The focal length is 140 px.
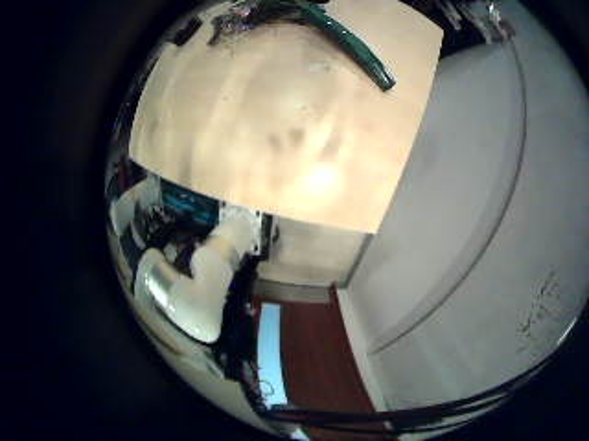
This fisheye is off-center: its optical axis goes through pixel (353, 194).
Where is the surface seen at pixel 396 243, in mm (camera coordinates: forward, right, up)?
(912, 300, -346)

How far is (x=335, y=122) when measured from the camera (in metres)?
0.27

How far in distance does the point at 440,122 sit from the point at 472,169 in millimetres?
426

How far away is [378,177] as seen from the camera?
341mm

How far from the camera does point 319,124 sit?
0.26 metres

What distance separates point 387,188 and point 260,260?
0.90 meters

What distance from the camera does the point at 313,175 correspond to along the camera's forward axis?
29.7cm

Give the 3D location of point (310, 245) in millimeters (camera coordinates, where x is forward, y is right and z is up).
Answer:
(1150, -388, -454)

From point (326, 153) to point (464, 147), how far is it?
735 millimetres

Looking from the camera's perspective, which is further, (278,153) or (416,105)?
(416,105)

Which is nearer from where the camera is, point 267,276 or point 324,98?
point 324,98

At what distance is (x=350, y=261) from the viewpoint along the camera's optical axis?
4.376 ft

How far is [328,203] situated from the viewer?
12.94 inches

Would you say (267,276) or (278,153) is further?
(267,276)

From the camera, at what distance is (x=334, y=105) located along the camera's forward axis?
258 mm

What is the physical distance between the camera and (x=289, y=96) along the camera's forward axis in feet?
0.74

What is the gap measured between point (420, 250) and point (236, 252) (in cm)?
83.4

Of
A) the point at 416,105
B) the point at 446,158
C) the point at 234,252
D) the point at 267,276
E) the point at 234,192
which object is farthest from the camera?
the point at 267,276

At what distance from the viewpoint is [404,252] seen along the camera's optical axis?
0.83m

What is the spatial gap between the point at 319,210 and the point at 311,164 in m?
0.11

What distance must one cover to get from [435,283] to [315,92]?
2.930 ft

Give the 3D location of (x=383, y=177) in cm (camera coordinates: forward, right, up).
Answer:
(34.5, 7.6, 4.3)

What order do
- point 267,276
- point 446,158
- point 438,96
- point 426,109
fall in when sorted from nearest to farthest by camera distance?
point 446,158, point 438,96, point 426,109, point 267,276
